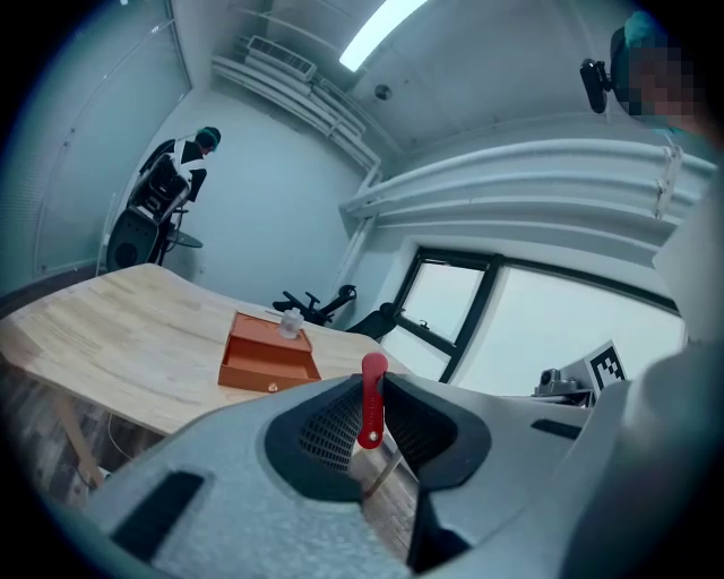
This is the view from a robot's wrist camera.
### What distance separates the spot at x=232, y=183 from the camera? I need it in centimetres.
About 159.5 cm.

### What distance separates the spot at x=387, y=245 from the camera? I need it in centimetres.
About 207.6 cm.

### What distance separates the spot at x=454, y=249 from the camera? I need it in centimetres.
About 162.2 cm.

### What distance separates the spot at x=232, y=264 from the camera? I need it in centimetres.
About 185.9 cm.

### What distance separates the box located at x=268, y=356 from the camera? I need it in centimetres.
About 42.8 cm.

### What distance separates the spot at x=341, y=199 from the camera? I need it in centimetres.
About 239.3 cm.

